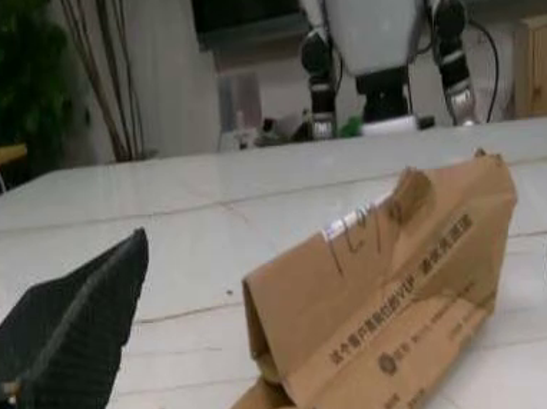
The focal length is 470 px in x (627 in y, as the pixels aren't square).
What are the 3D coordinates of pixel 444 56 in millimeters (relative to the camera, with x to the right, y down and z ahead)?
(353, -227, 945)

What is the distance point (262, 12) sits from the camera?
2.425 m

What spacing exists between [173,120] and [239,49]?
0.565m

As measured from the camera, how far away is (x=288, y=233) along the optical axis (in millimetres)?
564

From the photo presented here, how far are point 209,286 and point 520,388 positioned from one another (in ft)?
0.993

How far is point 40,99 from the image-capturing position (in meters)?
2.858

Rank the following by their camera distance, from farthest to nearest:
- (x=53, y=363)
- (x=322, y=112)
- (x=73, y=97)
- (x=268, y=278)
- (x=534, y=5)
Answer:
(x=73, y=97)
(x=534, y=5)
(x=322, y=112)
(x=268, y=278)
(x=53, y=363)

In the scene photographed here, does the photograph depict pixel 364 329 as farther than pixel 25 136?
No

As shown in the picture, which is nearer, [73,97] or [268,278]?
[268,278]

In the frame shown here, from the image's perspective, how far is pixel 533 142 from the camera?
67.4 centimetres

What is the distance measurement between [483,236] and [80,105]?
316.5 cm

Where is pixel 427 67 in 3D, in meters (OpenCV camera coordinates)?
(0.749, -0.494, 2.234)

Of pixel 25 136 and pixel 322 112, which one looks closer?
pixel 322 112

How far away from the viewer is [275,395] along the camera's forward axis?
27.6 centimetres

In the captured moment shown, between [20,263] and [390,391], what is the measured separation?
57.5 centimetres

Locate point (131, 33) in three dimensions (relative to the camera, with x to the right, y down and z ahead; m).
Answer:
(-0.848, -0.765, 2.873)

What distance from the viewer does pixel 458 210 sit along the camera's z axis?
32.6 cm

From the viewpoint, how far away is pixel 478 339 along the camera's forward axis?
32.4 centimetres

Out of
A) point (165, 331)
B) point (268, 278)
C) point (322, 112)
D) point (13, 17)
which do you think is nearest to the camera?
point (268, 278)

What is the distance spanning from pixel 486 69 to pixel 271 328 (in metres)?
2.221

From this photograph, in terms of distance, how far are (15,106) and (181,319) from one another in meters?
2.698

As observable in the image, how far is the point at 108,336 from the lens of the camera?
3.92 inches

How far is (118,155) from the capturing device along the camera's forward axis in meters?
2.794
